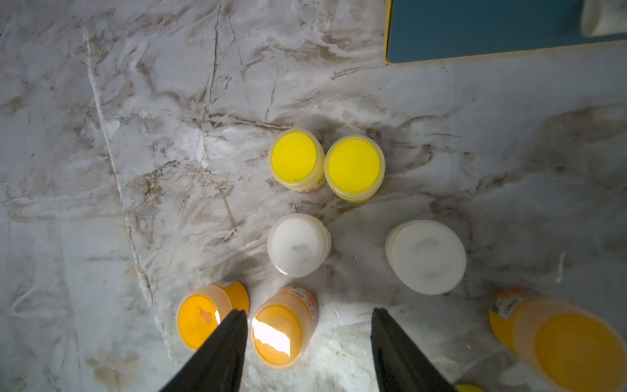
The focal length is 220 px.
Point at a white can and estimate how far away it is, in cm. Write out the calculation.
Pixel: (425, 253)
Opposite edges: (395, 273), (459, 239)
Size in pixels = √((459 − 395)² + (273 − 239)²) = 72 px
Physical size ≈ 3.4 cm
Distance from the camera = focal length × physical size ÷ size in pixels = 220 × 3.4 ÷ 72 = 10.4 cm
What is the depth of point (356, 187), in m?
0.120
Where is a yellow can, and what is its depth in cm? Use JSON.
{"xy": [210, 302], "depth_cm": 13.2}
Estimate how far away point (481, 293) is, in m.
0.128
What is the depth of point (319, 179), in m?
0.141
